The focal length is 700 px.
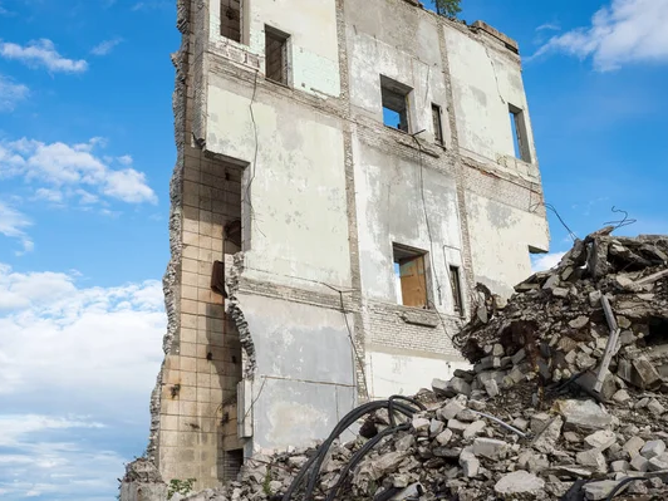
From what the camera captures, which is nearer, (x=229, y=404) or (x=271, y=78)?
(x=229, y=404)

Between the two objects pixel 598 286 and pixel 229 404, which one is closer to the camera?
pixel 598 286

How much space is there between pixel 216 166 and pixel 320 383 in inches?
175

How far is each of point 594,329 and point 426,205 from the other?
307 inches

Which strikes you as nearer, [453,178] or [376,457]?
[376,457]

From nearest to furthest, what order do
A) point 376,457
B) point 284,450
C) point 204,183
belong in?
point 376,457, point 284,450, point 204,183

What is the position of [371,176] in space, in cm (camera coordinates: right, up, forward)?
(72, 145, 1367)

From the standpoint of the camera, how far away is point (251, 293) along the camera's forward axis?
11.0m

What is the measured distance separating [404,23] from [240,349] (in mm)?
8324

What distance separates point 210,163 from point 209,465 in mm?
5296

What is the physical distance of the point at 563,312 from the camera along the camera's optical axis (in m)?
7.11

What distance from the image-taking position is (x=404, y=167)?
565 inches

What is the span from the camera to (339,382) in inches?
459

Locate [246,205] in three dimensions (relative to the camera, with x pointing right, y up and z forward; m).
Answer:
(-1.45, 0.75, 11.57)

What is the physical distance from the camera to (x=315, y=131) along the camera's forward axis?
13019mm

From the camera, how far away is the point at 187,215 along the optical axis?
1215 cm

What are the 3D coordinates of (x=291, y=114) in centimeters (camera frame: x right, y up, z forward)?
(-77, 248, 1276)

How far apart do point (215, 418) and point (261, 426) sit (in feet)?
4.87

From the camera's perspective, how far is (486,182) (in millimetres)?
16183

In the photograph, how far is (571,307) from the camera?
7.08 metres

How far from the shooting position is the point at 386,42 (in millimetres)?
15111

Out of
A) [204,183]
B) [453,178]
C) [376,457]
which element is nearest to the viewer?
[376,457]

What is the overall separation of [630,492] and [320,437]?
266 inches
